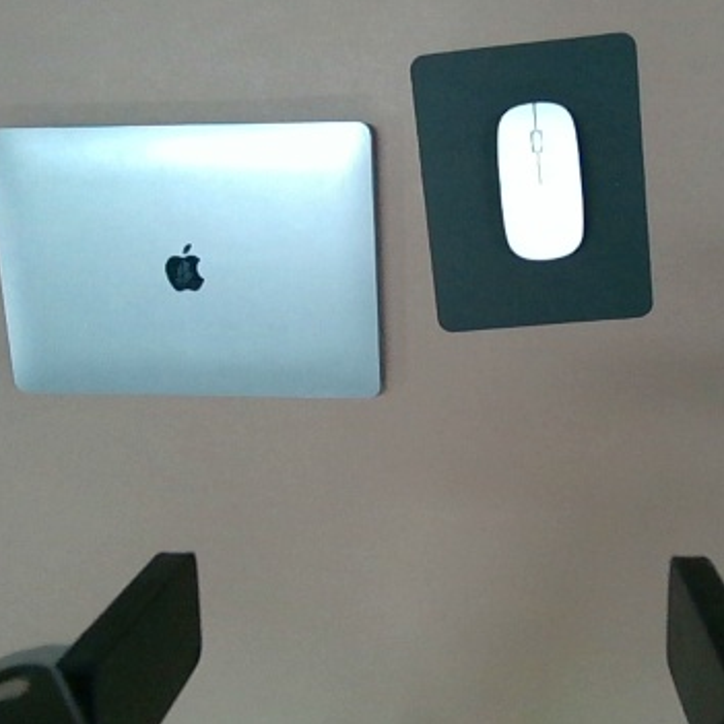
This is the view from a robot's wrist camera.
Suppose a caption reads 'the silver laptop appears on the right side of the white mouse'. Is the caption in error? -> yes
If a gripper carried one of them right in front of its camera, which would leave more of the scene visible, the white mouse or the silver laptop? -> the white mouse
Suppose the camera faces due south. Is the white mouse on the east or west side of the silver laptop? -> west
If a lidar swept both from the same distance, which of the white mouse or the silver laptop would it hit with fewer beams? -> the white mouse
